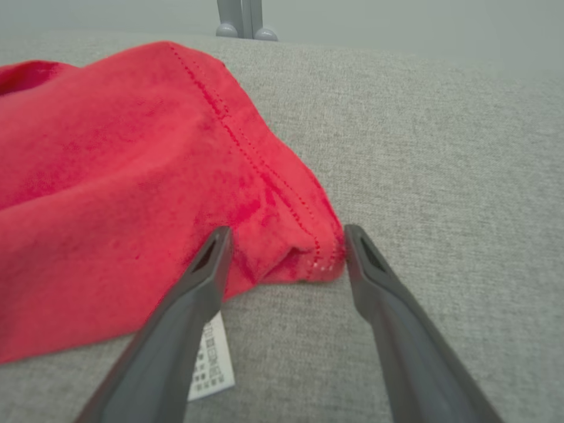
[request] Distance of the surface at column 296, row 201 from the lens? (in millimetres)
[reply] approximately 113 mm
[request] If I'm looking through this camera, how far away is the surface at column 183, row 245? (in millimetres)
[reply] approximately 104 mm
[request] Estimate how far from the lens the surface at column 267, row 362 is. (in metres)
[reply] approximately 0.09 m
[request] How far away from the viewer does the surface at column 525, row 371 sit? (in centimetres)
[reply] approximately 9 cm
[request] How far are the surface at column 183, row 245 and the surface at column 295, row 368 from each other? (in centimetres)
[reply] approximately 6 cm
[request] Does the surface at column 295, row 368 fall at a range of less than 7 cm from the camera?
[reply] no
